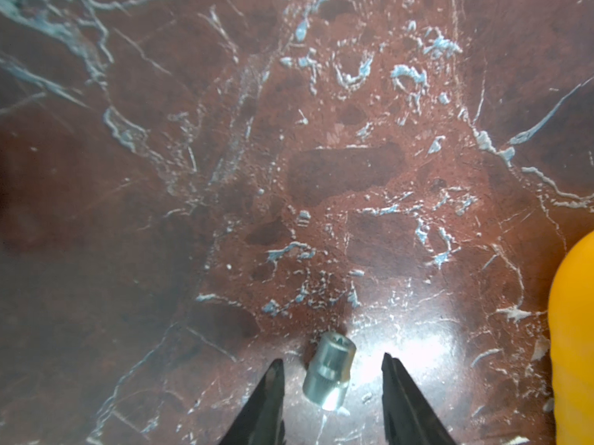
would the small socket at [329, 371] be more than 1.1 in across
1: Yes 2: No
2: No
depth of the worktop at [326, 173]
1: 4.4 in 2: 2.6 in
1: 4.4 in
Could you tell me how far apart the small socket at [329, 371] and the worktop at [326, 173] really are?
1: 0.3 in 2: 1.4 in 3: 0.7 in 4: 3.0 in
4: 3.0 in
